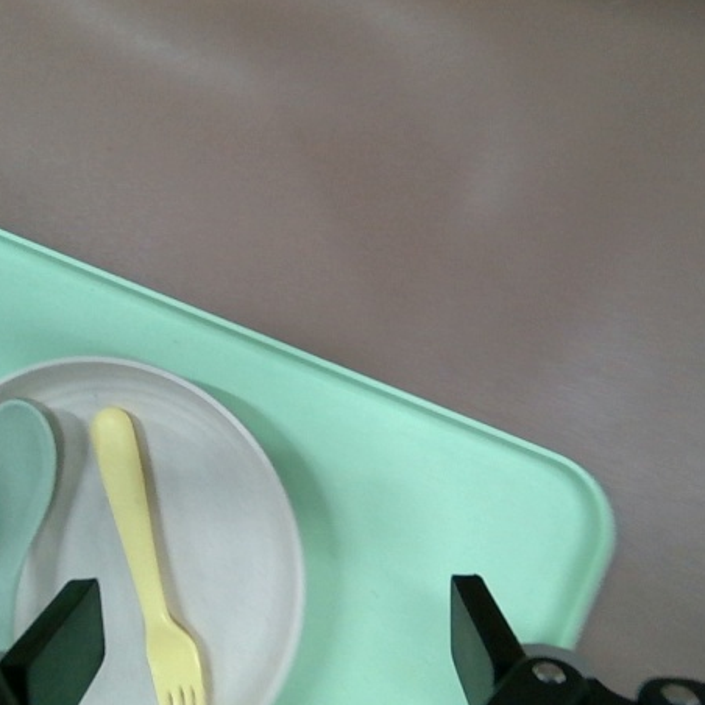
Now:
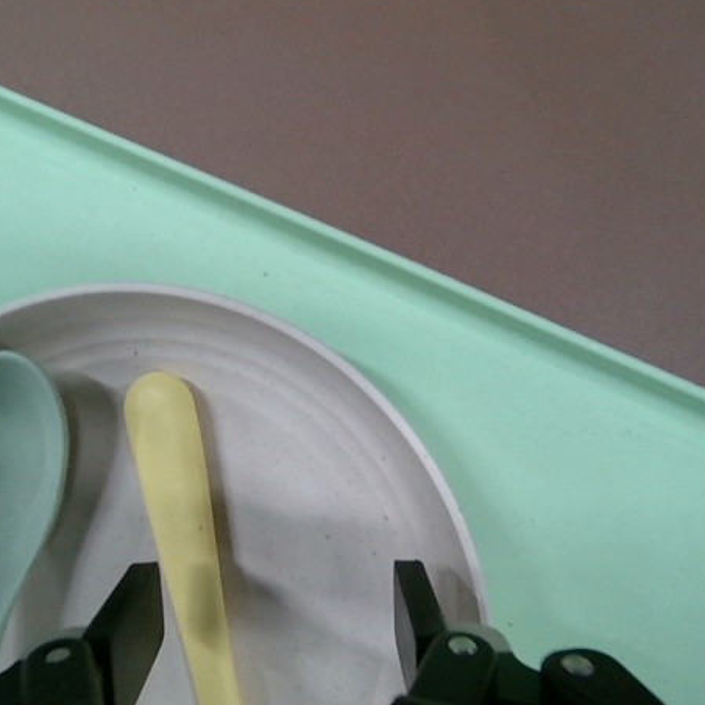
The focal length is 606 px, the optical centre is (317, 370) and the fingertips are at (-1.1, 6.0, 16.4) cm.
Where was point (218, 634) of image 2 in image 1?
[151, 568]
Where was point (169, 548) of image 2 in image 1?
[120, 515]
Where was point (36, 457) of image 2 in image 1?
[37, 465]
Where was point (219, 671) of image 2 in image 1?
[152, 591]
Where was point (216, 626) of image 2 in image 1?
[149, 563]
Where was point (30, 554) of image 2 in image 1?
[35, 523]
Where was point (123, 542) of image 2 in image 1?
[93, 514]
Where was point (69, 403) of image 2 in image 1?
[57, 429]
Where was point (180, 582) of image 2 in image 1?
[127, 535]
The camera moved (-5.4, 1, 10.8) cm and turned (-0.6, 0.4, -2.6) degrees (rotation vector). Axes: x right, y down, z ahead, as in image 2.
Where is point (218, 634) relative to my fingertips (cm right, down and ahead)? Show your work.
Same point in image 1: (151, 568)
Lens distortion: small
With the camera's turn undone = (151, 568) rotated by (0.6, -0.4, 2.6) degrees = (138, 554)
Parallax in x = 138 - 218 = -80 px
Pixels from centre = 138 - 317 = -179 px
Depth = (focal length × move right - pixels from centre × move ahead) / parallax = (606 × (-5.4) - (-179) × 10.8) / (-80) = (-3272.4 - (-1933.2)) / (-80) = -1339.2 / (-80) = 16.7 cm
Right of the camera = (x - centre x) × depth / focal length = (218 - 317) × 16.7 / 606 = -2.7 cm
Down from the camera = (y - centre y) × depth / focal length = (634 - 370) × 16.7 / 606 = 7.3 cm
Offset = (right, down, depth) - fingertips = (-2.7, 7.3, 16.7) - (-1.1, 6.0, 16.4) = (-1.6, 1.3, 0.3) cm
Would closing now pinch that exact spot? maybe
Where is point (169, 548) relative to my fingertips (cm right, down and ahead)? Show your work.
Same point in image 1: (120, 515)
Lens distortion: small
With the camera's turn undone = (120, 515) rotated by (0.6, -0.4, 2.6) degrees = (110, 499)
Parallax in x = 110 - 169 = -59 px
Pixels from centre = 110 - 317 = -207 px
Depth = (focal length × move right - pixels from centre × move ahead) / parallax = (606 × (-5.4) - (-207) × 10.8) / (-59) = (-3272.4 - (-2235.6)) / (-59) = -1036.8 / (-59) = 17.6 cm
Right of the camera = (x - centre x) × depth / focal length = (169 - 317) × 17.6 / 606 = -4.3 cm
Down from the camera = (y - centre y) × depth / focal length = (548 - 370) × 17.6 / 606 = 5.2 cm
Offset = (right, down, depth) - fingertips = (-4.3, 5.2, 17.6) - (-1.1, 6.0, 16.4) = (-3.2, -0.8, 1.2) cm
Would closing now pinch that exact spot? maybe
